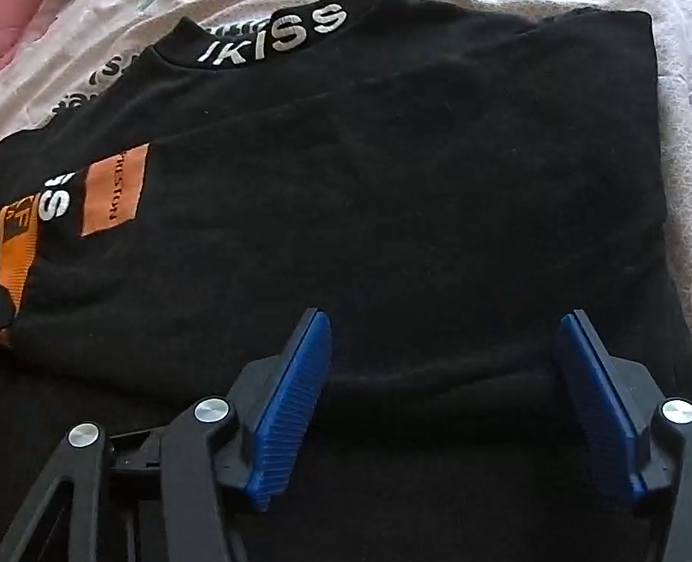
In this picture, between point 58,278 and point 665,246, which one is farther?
point 58,278

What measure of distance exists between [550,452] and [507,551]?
0.093 ft

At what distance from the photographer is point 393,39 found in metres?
0.20

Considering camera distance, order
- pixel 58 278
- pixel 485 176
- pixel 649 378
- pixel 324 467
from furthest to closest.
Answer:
1. pixel 58 278
2. pixel 485 176
3. pixel 324 467
4. pixel 649 378

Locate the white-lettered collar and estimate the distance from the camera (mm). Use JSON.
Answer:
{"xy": [278, 38], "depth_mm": 225}

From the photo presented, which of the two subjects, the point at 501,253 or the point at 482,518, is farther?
the point at 501,253

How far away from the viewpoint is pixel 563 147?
13.9cm

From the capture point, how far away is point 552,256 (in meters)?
0.13

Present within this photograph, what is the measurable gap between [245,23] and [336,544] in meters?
0.30

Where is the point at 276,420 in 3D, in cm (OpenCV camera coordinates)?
(-1.4, 2.6, 8.5)

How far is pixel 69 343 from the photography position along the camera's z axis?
7.22 inches

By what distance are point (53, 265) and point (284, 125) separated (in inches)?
5.75

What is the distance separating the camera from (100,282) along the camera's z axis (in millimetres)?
196

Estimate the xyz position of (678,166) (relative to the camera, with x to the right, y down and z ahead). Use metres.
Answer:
(0.114, -0.037, 0.127)

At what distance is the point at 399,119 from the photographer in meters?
0.17

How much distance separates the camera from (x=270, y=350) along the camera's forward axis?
150 millimetres

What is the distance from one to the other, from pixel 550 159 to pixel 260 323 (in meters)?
0.11

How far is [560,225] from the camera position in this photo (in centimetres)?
12.9
